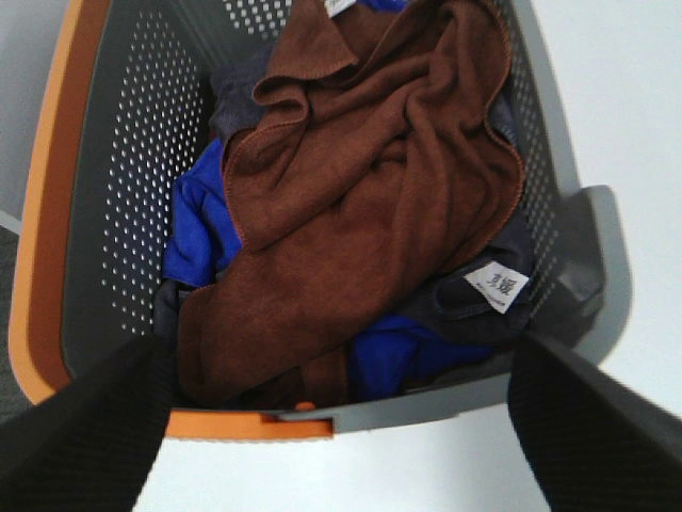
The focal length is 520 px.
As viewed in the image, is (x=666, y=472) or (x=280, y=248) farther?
(x=280, y=248)

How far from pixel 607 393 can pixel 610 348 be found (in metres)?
0.115

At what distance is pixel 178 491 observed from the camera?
1.262 ft

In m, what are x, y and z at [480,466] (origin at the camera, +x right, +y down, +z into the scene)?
(0.095, 0.157, 0.356)

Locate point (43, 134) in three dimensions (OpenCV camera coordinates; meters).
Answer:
(-0.155, -0.051, 0.279)

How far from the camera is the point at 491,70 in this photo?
341mm

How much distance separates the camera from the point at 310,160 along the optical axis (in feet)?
1.105

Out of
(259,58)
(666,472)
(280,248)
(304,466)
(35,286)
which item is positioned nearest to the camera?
(666,472)

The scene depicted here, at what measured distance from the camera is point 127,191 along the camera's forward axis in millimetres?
335

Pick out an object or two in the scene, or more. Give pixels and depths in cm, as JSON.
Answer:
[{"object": "label", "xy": [497, 286], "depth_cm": 32.1}, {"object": "bright blue cloth", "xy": [197, 240], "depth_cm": 36.9}, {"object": "grey basket", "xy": [128, 181], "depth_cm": 33.7}, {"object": "dark brown towel", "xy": [362, 203], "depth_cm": 32.1}]

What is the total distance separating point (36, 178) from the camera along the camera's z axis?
269mm

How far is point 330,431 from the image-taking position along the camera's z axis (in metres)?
0.201

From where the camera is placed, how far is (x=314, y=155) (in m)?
0.338

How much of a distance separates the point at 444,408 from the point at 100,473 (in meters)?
0.134

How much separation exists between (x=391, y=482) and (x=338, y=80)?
0.909 ft

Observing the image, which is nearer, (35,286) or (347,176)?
(35,286)

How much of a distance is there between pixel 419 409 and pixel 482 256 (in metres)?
0.158

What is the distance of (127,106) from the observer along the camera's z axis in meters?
0.351
